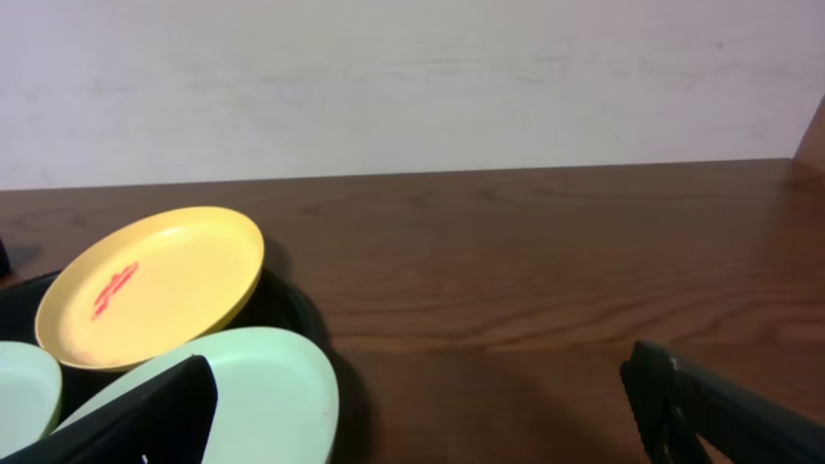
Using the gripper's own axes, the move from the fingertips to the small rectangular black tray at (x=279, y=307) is 4.7 inches left, 5.9 inches down and 9.5 inches forward.
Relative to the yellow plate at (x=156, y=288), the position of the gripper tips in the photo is lower.
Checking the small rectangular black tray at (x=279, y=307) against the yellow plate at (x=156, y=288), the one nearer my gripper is the small rectangular black tray.
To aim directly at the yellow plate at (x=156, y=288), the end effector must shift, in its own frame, down.
